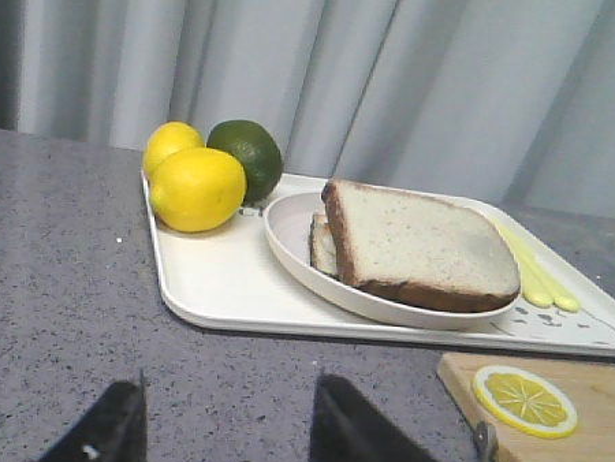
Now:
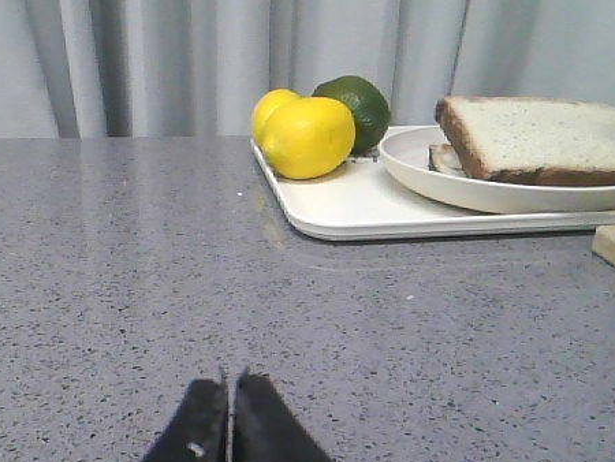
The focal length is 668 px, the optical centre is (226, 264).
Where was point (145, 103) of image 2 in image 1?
[36, 96]
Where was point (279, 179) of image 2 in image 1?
[162, 230]
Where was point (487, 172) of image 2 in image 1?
[357, 280]
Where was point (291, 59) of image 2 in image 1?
[198, 79]
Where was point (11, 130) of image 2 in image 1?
out of view
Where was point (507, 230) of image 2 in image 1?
[366, 337]
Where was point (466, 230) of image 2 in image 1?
[328, 333]
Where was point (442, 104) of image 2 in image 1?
[330, 186]
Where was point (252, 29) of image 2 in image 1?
[161, 44]
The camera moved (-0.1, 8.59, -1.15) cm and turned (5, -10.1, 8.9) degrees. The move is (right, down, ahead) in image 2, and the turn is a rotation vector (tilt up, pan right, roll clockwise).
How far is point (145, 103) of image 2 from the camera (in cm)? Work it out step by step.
Match in image 1: (36, 96)
Lens distortion: small
Without the rotation = (36, 96) rotated by (-5, 10.1, -8.9) degrees = (142, 182)
Parallax in y = 182 - 103 = 79 px
Pixels from centre = 182 - 264 = -82 px
Depth = (focal length * move down - pixels from centre * move ahead) / parallax = (668 * 8.59 - (-82) * (-1.15)) / 79 = (5738.12 - 94.3) / 79 = 5643.82 / 79 = 71.4 cm
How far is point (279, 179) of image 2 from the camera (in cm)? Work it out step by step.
Match in image 1: (162, 230)
Lens distortion: small
Without the rotation = (162, 230) rotated by (-5, 10.1, -8.9) degrees = (280, 289)
Parallax in y = 289 - 179 = 110 px
Pixels from centre = 289 - 264 = 25 px
Depth = (focal length * move down - pixels from centre * move ahead) / parallax = (668 * 8.59 - 25 * (-1.15)) / 110 = (5738.12 - (-28.75)) / 110 = 5766.87 / 110 = 52.4 cm
